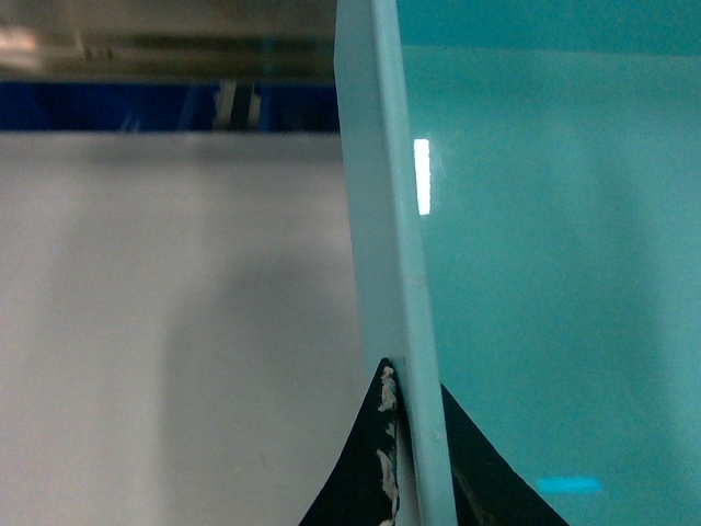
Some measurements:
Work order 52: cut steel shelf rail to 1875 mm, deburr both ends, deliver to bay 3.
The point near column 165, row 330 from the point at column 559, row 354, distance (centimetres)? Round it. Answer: 24 centimetres
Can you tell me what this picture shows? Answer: It's a close-up of black gripper fingertips on either side of a thin teal wall, with a smooth teal surface on the right, a pale grey surface on the left, and blurry blue and metallic areas at the top.
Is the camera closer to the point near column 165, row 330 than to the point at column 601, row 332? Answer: No
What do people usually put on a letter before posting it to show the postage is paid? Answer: A stamp.
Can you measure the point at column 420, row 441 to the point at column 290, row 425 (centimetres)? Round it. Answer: 22 centimetres
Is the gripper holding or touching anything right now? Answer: It appears to have its fingertips around the edge of a thin upright wall.
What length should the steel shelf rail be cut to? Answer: The rail should be cut to 1875 mm.
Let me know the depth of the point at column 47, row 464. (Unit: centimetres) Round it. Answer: 25 centimetres
